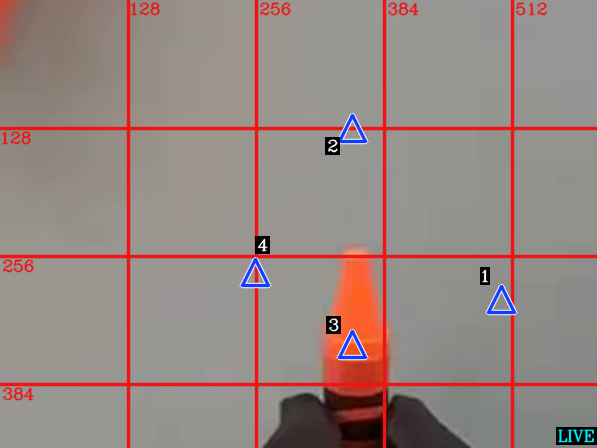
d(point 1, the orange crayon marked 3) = 3 inches.
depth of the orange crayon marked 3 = 4 inches.
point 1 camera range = 7 inches.
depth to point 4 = 7 inches.
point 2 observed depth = 7 inches.
